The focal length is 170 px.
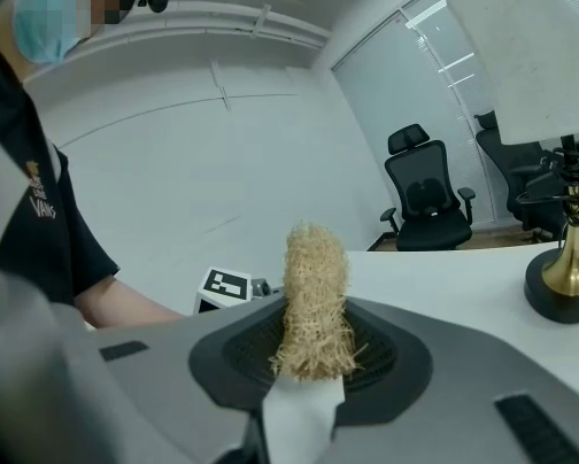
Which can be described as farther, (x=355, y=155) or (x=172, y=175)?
(x=355, y=155)

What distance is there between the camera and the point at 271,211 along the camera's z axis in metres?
1.490

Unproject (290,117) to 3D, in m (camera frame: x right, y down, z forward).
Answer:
(-0.025, -1.199, 1.612)

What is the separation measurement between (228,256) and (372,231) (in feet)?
5.514

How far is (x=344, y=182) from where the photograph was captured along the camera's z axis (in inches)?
73.53

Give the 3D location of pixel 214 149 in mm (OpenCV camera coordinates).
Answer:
(-634, -654, 1303)

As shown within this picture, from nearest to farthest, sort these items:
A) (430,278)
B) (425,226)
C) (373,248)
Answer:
(430,278)
(425,226)
(373,248)

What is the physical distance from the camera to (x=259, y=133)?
1468mm

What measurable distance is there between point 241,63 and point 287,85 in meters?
0.581

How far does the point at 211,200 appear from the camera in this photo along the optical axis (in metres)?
1.292

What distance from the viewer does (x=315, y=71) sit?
68.74 inches

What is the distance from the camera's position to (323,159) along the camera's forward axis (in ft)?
5.764

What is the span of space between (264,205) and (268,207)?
1.39 inches

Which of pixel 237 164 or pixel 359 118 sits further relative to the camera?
pixel 359 118

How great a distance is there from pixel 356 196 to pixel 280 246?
43.75 inches

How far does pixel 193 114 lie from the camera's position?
4.000 feet

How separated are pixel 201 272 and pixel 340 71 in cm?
256.6

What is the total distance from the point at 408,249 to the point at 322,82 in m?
2.265

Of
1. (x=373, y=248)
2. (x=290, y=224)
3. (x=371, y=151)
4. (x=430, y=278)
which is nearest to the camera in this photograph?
(x=430, y=278)

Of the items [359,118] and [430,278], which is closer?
[430,278]

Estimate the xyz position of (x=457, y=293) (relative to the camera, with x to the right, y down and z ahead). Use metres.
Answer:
(0.267, 0.111, 0.201)

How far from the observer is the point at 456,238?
0.749m

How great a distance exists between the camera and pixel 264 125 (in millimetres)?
1494
